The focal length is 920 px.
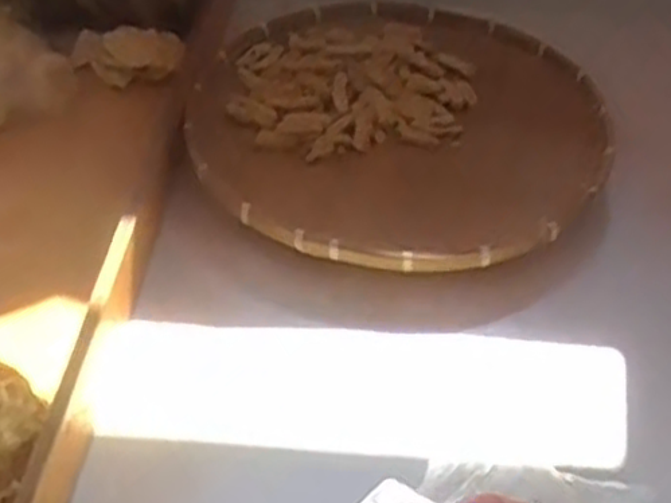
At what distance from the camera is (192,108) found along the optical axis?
1075 mm

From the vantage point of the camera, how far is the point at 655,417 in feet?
2.619

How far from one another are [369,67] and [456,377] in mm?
476

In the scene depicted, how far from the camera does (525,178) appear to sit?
998 millimetres

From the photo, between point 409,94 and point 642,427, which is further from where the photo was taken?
point 409,94

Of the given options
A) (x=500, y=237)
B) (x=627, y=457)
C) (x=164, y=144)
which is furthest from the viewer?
(x=164, y=144)

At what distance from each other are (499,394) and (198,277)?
32.9 centimetres

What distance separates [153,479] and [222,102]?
49.3cm

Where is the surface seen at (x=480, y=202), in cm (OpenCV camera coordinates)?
(16.0, -5.4, 101.1)

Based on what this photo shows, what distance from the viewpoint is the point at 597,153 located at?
3.290 feet

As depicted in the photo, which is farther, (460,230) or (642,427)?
(460,230)

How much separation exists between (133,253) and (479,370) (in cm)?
35.4

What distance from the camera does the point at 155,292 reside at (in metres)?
0.956

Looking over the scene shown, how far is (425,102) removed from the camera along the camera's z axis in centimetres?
113.6

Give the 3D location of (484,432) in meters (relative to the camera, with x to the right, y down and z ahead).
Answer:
(0.138, 0.167, 0.845)

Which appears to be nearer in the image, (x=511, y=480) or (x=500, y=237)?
(x=511, y=480)

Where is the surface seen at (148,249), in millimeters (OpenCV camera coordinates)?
(-189, -2, 938)

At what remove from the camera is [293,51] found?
1204 mm

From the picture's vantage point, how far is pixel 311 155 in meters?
1.081

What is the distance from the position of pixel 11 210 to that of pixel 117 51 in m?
0.288

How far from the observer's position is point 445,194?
1.034 m

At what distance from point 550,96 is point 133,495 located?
25.93 inches

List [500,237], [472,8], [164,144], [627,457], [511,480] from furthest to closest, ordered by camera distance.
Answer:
1. [472,8]
2. [164,144]
3. [500,237]
4. [627,457]
5. [511,480]
